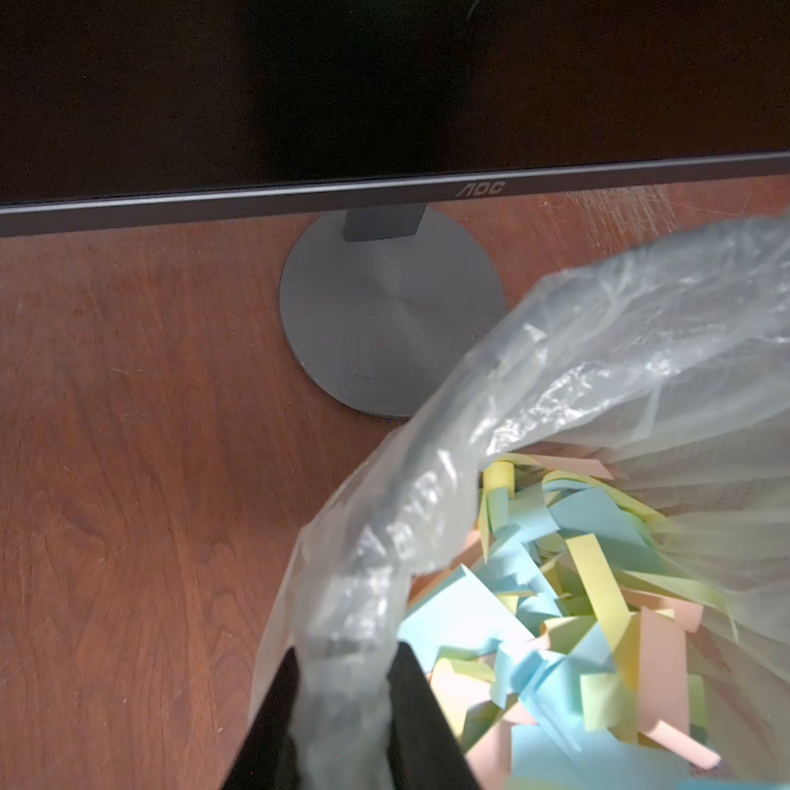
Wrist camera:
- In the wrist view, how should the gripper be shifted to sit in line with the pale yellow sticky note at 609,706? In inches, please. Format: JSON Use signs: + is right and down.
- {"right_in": 4.0, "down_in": 3.6}
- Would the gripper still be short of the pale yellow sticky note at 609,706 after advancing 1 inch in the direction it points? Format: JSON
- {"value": true}
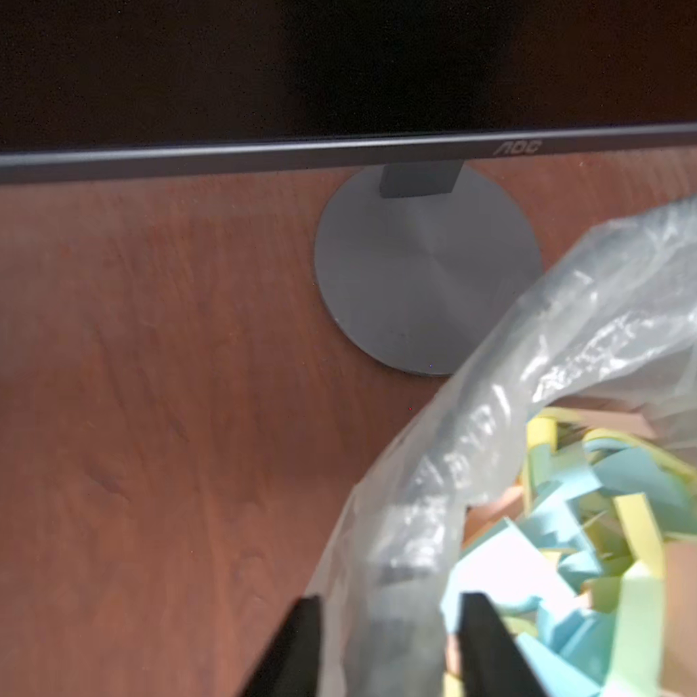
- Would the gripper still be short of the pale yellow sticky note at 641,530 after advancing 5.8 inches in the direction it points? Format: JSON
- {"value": false}
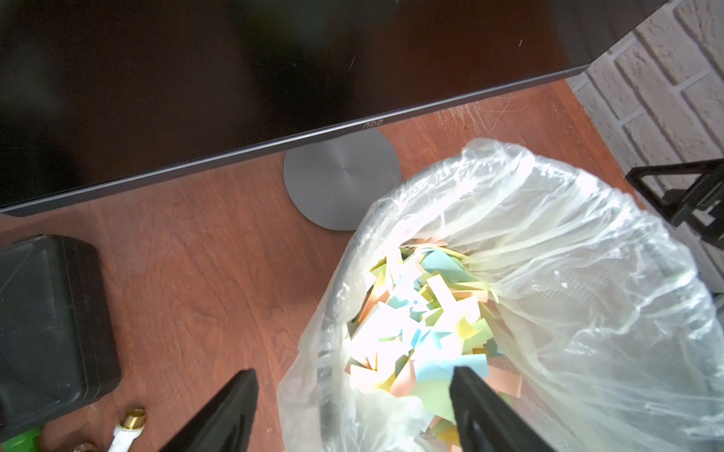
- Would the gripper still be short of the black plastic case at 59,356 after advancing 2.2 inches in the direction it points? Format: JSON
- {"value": true}
